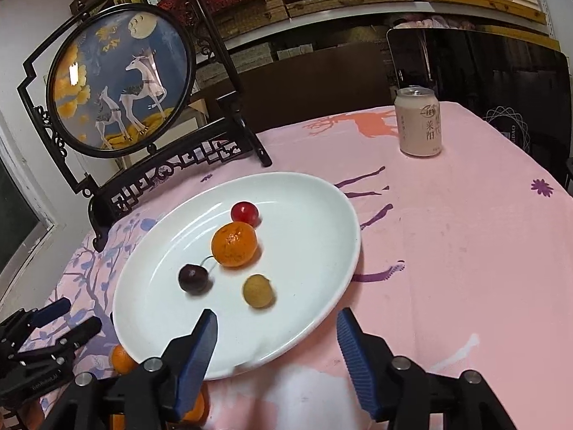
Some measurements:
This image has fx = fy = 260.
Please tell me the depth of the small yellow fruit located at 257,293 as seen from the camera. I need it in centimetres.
19.4 cm
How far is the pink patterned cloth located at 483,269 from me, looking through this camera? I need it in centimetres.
15.7 cm
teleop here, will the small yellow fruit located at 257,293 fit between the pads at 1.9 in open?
yes
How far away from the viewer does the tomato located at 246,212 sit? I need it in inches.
10.8 in
